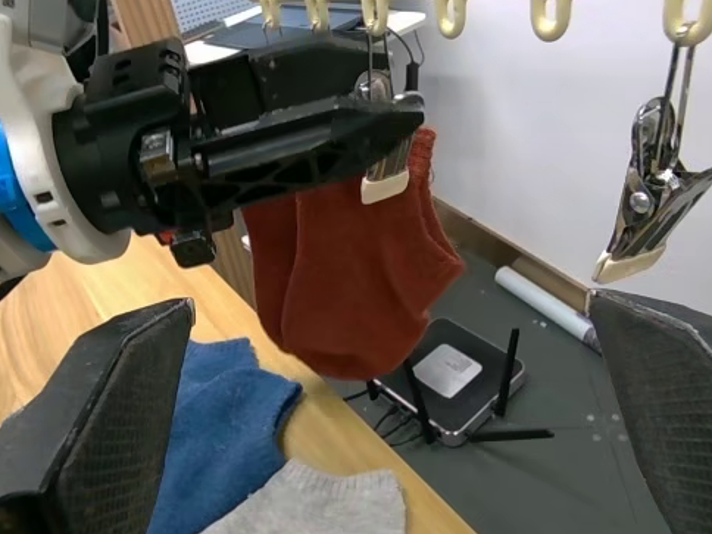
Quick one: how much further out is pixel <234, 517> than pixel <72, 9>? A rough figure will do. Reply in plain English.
Around 0.18 meters, I think.
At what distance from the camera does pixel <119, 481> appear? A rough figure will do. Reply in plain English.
I'd say 0.07 meters.
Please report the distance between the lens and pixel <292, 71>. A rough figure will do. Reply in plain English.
It's roughly 0.20 meters from the lens.
